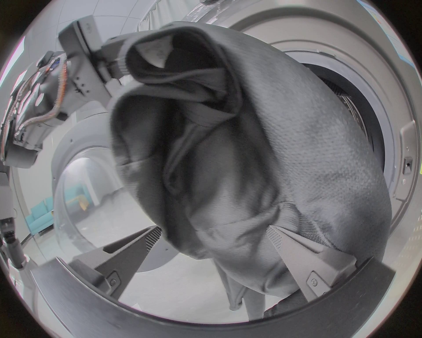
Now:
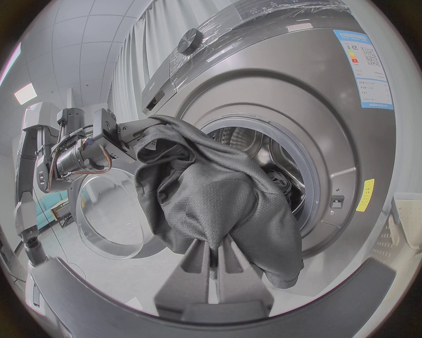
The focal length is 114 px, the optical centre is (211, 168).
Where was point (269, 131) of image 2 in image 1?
[337, 66]
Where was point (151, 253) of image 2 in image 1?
[152, 267]
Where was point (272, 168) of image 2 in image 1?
hidden
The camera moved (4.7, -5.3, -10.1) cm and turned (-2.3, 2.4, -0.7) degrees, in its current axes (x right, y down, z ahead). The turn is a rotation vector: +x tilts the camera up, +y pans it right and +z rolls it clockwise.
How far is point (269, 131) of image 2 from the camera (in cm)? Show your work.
In image 1: (337, 66)
Lens distortion: too large to triangulate
Estimated depth: about 15.4 cm
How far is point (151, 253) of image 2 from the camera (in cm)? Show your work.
In image 1: (152, 267)
Lens distortion: too large to triangulate
Estimated depth: about 34.9 cm
